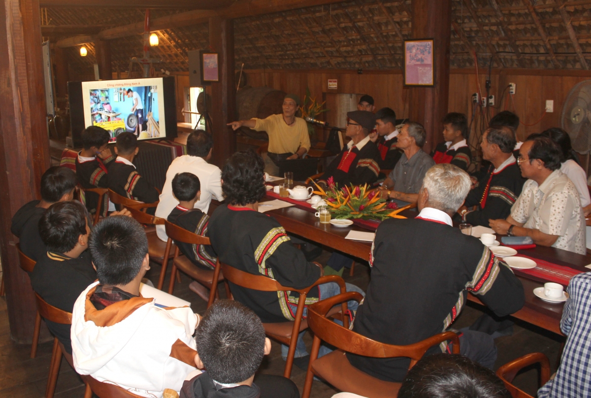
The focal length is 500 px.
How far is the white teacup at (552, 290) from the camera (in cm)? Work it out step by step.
Opposite edges: (544, 290), (563, 290)
Real size ≈ 8.3 cm
Apparent size = 563 − 544 = 19 px
Distance = focal length × real size / apparent size = 500 × 8.3 / 19 = 218.4 cm
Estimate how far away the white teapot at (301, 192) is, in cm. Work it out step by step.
Opposite edges: (287, 190), (313, 190)
Real size ≈ 20.8 cm
Apparent size = 313 − 287 = 26 px
Distance = focal length × real size / apparent size = 500 × 20.8 / 26 = 400.0 cm
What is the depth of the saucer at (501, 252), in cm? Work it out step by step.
Opposite edges: (489, 248), (517, 252)
Real size ≈ 15.3 cm
Apparent size = √((517 − 489)² + (252 − 248)²) = 28 px
Distance = focal length × real size / apparent size = 500 × 15.3 / 28 = 273.2 cm
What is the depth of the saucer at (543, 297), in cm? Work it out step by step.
Opposite edges: (533, 290), (568, 297)
Real size ≈ 15.8 cm
Apparent size = √((568 − 533)² + (297 − 290)²) = 36 px
Distance = focal length × real size / apparent size = 500 × 15.8 / 36 = 219.4 cm
